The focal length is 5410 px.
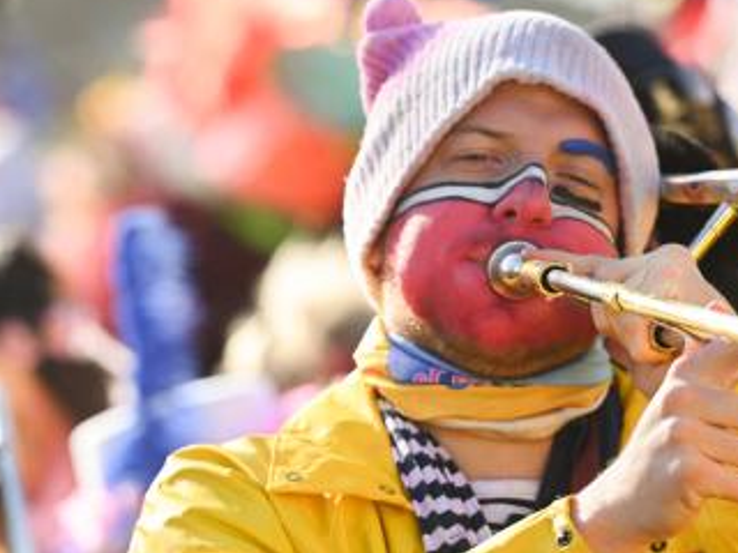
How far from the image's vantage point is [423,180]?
7.15m

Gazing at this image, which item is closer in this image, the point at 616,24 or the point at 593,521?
the point at 593,521

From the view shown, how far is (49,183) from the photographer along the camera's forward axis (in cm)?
2051

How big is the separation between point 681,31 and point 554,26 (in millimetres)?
16173

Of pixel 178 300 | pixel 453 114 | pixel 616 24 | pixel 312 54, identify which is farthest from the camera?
pixel 312 54

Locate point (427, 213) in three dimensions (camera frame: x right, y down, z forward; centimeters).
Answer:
(8, -8, 704)

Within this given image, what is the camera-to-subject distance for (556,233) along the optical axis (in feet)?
22.8

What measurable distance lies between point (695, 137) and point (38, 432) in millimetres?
3809

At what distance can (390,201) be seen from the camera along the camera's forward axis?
7152 millimetres

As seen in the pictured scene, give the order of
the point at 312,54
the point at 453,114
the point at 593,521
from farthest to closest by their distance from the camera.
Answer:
the point at 312,54 > the point at 453,114 > the point at 593,521

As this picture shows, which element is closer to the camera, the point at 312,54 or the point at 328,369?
the point at 328,369

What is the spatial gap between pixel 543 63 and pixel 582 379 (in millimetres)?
452

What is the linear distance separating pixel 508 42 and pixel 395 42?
0.46m

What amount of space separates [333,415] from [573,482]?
1.05ft

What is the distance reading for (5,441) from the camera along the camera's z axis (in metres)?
9.63

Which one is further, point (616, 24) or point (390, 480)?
point (616, 24)

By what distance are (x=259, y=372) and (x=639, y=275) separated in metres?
5.32

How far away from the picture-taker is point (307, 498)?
267 inches

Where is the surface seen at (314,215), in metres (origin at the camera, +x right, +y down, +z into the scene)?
(-0.17, -0.19, 16.64)

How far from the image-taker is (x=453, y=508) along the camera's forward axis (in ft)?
22.1

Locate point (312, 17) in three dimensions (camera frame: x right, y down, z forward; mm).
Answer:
(-201, -923, 19222)

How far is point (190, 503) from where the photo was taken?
679 cm

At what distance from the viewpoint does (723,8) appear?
2353 cm
